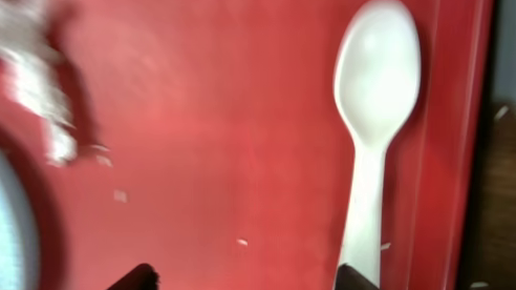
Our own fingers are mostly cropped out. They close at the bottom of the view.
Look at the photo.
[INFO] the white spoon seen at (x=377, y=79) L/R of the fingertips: right
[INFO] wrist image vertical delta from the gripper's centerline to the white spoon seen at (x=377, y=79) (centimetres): 4.1 up
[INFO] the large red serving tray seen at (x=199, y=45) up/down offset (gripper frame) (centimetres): 5.0 up
